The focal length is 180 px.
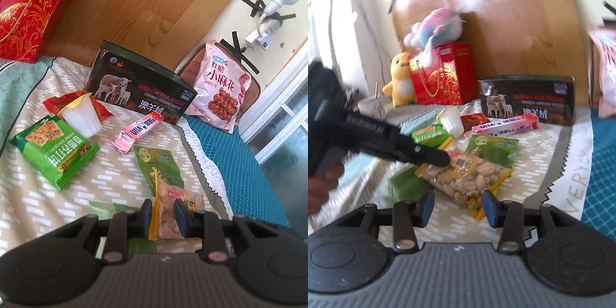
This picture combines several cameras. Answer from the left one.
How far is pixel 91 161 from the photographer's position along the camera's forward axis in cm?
18.2

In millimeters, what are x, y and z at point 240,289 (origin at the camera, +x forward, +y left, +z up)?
(38, -26, -42)

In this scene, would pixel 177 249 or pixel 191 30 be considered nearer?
pixel 177 249

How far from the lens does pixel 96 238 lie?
3.18 inches

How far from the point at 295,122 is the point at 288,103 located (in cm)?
12.9

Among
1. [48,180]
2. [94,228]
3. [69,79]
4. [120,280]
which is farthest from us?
[69,79]

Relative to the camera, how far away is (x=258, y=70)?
0.538 m

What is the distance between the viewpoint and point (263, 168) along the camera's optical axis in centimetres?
60.2

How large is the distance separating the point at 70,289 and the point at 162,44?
0.503 m

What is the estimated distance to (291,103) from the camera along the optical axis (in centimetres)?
55.5

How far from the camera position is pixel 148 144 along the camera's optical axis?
26.0cm

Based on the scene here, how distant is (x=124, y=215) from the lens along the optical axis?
0.095 metres

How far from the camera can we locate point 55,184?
0.132m

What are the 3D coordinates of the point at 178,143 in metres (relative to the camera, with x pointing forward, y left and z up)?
(0.308, -0.042, 0.019)

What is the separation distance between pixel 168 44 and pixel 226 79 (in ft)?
0.617

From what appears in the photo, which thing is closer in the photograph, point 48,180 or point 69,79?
point 48,180

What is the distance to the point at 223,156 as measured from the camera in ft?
1.265

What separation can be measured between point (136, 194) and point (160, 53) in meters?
0.407

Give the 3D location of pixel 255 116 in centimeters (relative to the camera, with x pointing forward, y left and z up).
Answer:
(67.3, -44.2, 17.0)

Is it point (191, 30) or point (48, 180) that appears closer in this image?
point (48, 180)

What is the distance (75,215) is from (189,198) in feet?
0.355

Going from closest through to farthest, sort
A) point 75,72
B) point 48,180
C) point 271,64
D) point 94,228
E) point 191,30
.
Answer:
point 94,228
point 48,180
point 75,72
point 191,30
point 271,64

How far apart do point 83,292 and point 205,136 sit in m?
0.398
